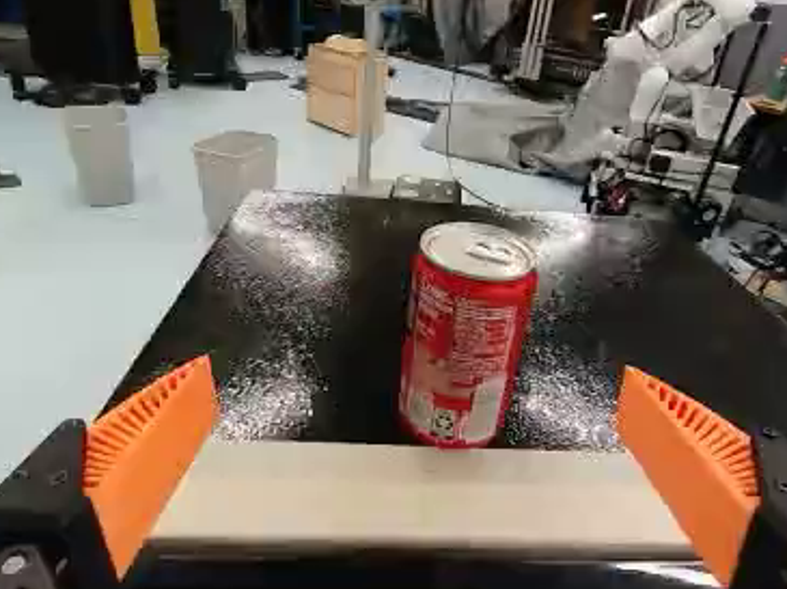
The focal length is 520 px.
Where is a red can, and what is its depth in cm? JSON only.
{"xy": [475, 270], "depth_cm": 21.9}
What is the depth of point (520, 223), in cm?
54.2
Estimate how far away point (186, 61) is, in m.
4.49
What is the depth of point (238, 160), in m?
1.97
